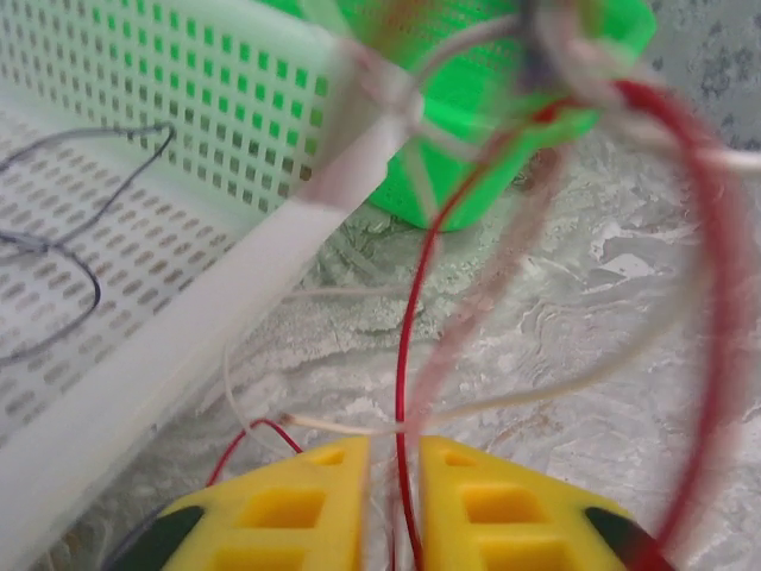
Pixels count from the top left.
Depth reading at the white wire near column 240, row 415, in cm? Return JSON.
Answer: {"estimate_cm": 19.6}
